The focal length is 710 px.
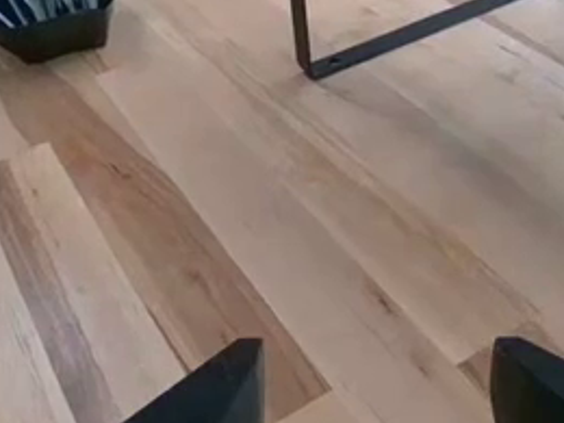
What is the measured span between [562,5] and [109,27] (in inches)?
11.93

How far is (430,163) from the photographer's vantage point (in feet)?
1.149

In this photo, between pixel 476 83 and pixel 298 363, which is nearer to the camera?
pixel 298 363

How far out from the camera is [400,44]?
435 millimetres

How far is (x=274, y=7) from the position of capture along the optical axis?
0.492 meters

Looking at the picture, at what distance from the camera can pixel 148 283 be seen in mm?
315

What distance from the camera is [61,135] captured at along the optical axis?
409 millimetres

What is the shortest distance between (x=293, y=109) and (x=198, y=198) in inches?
3.31

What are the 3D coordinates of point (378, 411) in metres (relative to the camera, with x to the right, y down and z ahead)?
(0.036, 0.073, 0.252)

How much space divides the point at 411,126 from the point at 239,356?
0.966 feet

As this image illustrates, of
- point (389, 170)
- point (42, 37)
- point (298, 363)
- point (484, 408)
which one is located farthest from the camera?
point (42, 37)

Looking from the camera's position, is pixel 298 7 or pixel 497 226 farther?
pixel 298 7

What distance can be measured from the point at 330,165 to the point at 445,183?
0.059m

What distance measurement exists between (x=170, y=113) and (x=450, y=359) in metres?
0.226

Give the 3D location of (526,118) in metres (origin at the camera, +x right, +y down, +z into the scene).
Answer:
(0.129, -0.049, 0.366)

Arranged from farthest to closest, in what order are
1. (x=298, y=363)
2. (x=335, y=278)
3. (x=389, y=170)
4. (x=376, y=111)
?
(x=376, y=111)
(x=389, y=170)
(x=335, y=278)
(x=298, y=363)

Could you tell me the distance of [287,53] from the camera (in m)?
0.445

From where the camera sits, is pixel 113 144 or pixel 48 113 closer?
pixel 113 144

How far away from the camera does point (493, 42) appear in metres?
0.425

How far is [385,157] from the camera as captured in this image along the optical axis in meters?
0.359

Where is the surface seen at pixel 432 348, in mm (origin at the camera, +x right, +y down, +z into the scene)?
(59, 53, 269)

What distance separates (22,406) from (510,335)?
0.632 feet

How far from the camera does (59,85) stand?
1.477ft
